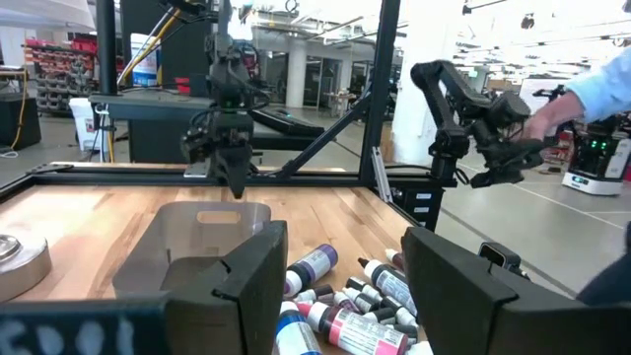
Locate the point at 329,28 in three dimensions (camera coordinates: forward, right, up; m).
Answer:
(4.551, 0.165, 2.180)

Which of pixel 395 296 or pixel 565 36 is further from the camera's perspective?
pixel 565 36

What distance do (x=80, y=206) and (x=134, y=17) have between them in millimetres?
1248

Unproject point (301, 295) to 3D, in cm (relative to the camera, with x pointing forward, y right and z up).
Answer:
(35.6, -1.9, -12.8)

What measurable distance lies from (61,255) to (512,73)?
18.623 ft

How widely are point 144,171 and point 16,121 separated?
3.940 m

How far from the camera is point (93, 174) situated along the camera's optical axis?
27.61 inches

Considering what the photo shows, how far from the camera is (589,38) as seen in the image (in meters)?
4.199

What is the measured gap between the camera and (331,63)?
4514mm

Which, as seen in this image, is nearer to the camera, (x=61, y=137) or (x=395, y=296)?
(x=395, y=296)

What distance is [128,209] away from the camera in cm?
58.2

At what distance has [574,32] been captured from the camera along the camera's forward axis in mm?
4284

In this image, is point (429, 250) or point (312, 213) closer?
point (429, 250)

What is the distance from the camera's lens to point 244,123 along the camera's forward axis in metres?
0.510

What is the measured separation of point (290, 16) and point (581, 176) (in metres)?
4.544

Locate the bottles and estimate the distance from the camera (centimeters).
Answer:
(345, 297), 35.1 centimeters

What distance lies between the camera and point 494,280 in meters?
0.067

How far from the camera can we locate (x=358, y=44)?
460.5 cm
